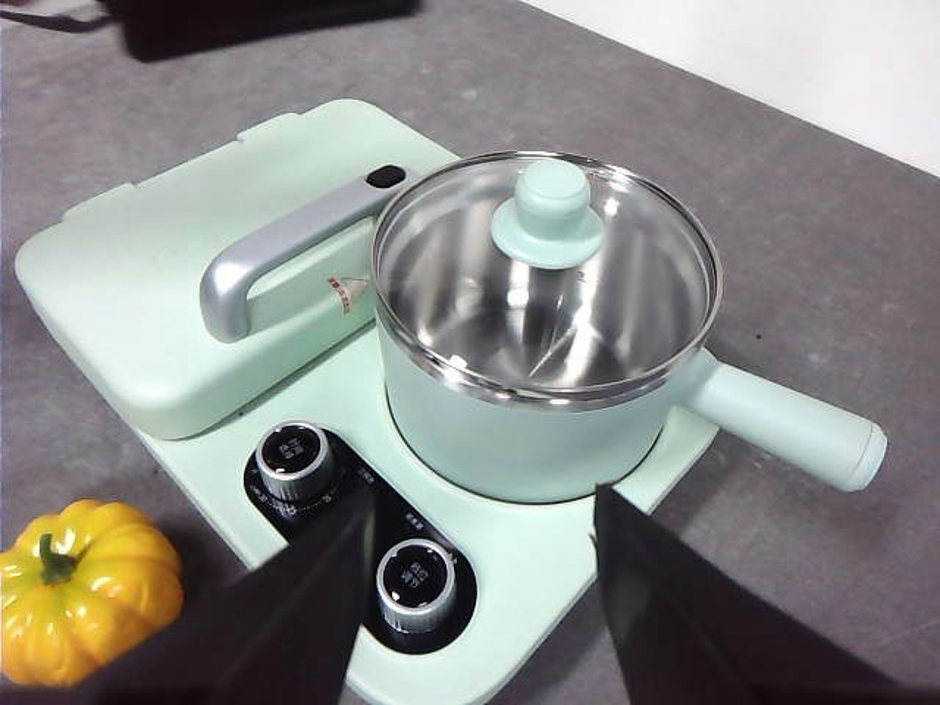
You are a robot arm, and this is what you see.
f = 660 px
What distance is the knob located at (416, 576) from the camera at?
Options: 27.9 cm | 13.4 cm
27.9 cm

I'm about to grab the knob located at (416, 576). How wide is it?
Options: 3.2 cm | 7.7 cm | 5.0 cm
3.2 cm

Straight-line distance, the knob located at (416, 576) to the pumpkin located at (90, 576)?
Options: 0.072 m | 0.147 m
0.147 m

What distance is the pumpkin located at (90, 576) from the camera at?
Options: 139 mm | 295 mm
295 mm

